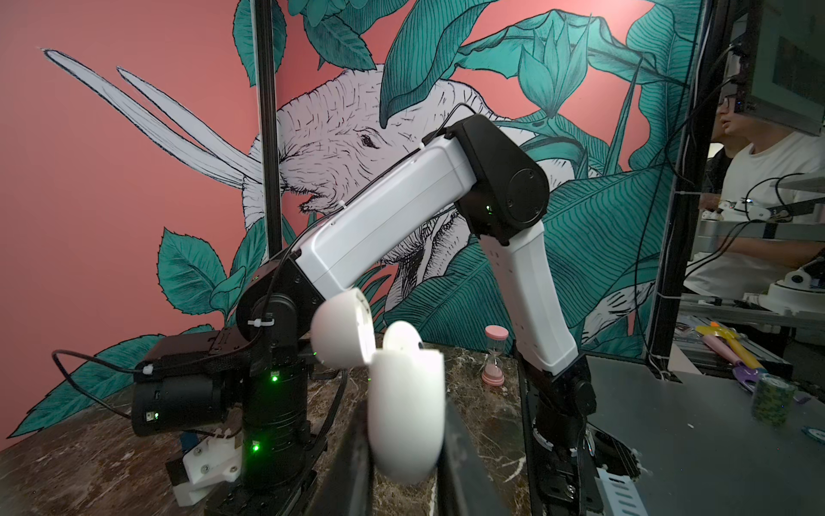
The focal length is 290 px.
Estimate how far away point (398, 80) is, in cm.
73.0
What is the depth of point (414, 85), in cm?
71.9
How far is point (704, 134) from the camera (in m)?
0.54
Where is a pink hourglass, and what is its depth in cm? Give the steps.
Location: (496, 334)
Opposite edges: (492, 385), (497, 325)
Span in pixels = sqrt((497 - 492)^2 + (385 - 325)^2) = 60 px
Actual span ≈ 11.3 cm
Distance = focal length * actual span / span in pixels = 290 * 11.3 / 60 = 54.6 cm
